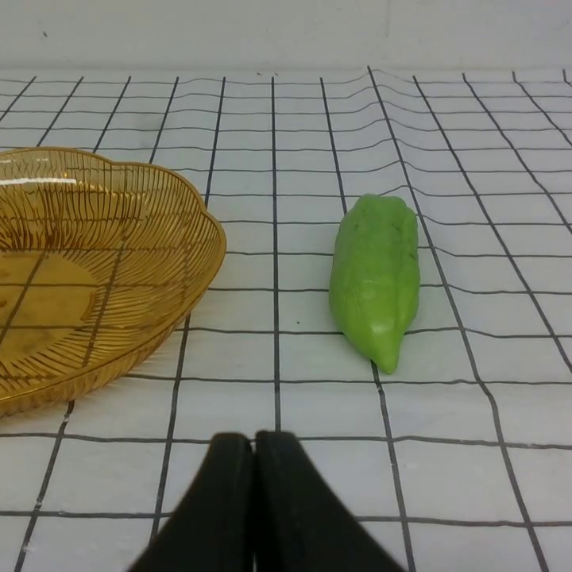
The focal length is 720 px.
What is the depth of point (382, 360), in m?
0.339
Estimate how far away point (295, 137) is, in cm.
58.5
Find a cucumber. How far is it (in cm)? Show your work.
Position in the image: (376, 267)
Endpoints: (330, 280), (419, 287)
Apparent span = √((419 − 330)² + (287 − 280)²) = 89 px
Real span ≈ 4.4 cm
Distance from the camera = focal length × real span / apparent span = 720 × 4.4 / 89 = 35.6 cm
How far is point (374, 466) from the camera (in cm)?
29.7
